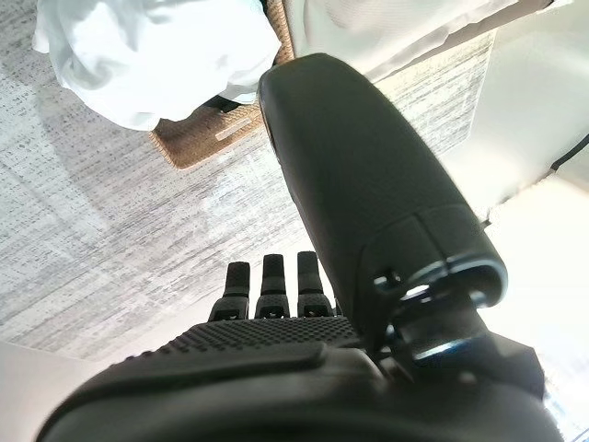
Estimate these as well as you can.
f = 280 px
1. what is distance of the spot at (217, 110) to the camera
598 millimetres
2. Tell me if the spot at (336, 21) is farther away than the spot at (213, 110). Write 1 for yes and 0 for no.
0
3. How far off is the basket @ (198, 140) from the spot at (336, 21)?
346 millimetres
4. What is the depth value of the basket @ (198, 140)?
605 millimetres
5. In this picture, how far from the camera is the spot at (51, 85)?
496 millimetres
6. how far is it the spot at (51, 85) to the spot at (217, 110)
287 millimetres
